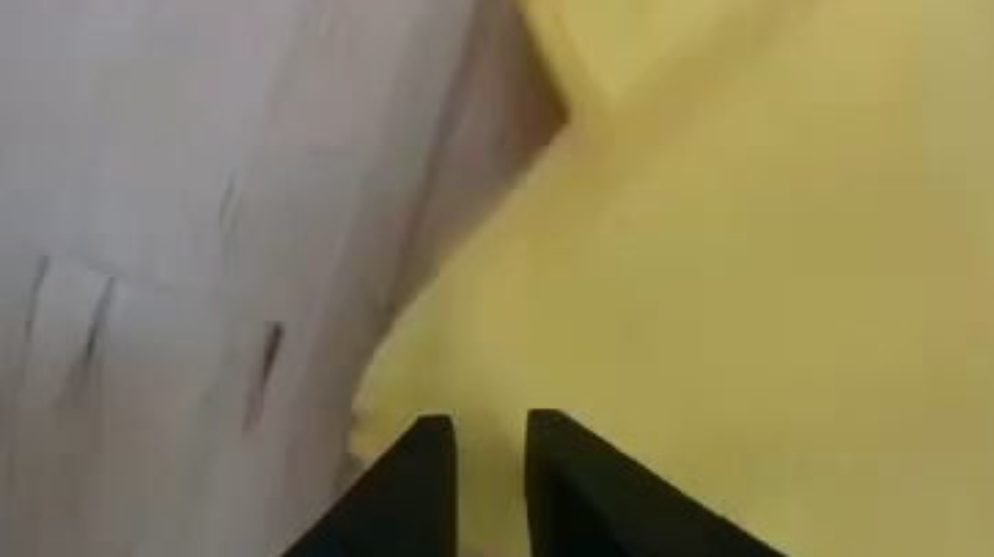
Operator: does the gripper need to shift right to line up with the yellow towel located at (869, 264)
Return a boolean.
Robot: true
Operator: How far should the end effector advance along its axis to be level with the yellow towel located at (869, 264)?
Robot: about 1.6 in
